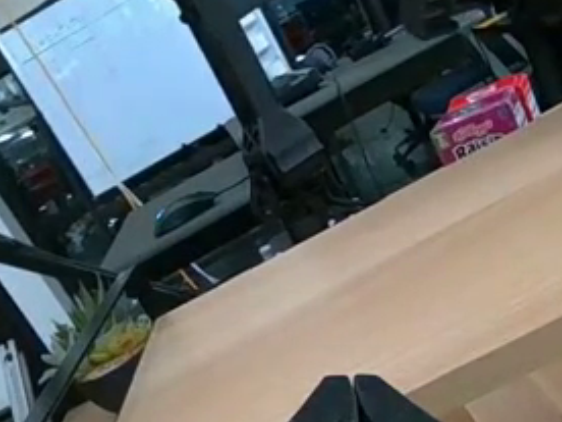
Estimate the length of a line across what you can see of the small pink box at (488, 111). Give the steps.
Real size ≈ 10.0 cm
Edge pixels: (432, 140), (532, 90)
Apparent size = √((532 - 432)² + (140 - 90)²) = 112 px
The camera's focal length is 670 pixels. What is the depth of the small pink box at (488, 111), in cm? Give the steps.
Depth = focal length · real size / apparent size = 670 · 10.0 / 112 = 59.8 cm
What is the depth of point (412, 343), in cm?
20.3
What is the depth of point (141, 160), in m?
3.415
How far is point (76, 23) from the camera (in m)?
3.257
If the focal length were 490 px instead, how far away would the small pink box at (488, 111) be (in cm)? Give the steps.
Depth = focal length · real size / apparent size = 490 · 10.0 / 112 = 43.8 cm
